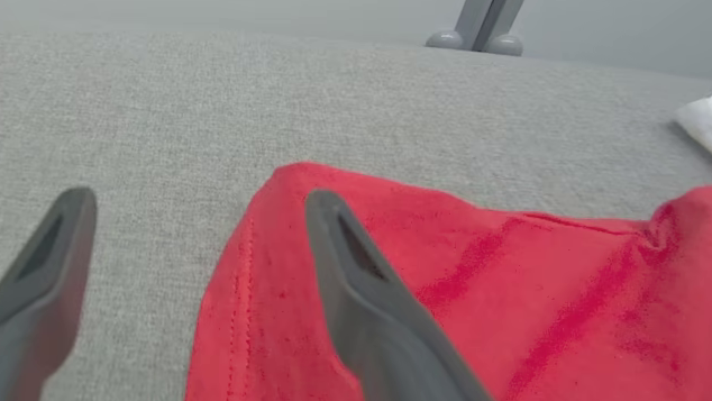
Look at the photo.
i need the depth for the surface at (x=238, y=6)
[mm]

Roughly 590 millimeters.

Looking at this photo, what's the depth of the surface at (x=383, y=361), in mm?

Its depth is about 75 millimeters.

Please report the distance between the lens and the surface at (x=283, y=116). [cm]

Looks like 26.2 centimeters.

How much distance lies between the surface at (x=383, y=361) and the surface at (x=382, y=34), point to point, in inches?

Roughly 23.6 inches in a straight line.

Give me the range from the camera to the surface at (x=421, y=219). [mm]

Depth: 203 millimeters.

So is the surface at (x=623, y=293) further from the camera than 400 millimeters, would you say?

no

